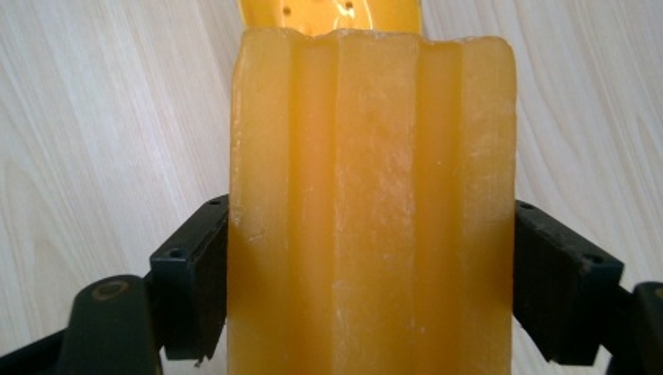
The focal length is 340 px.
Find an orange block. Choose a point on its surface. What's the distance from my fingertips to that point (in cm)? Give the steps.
Where the fingertips would meet: at (357, 207), depth ≈ 11.2 cm
Orange block: at (374, 203), depth ≈ 7.6 cm
Ahead = object depth - fingertip depth = 7.6 - 11.2 = -3.6 cm
Right of the fingertips ≈ 0.1 cm
Down from the fingertips ≈ -0.3 cm
Straight-line distance = √(ahead² + right² + down²) = √((-3.6)² + 0.1² + (-0.3)²) = 3.6 cm
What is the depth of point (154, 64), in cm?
18.9
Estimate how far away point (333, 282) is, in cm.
7.6
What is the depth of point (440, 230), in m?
0.077
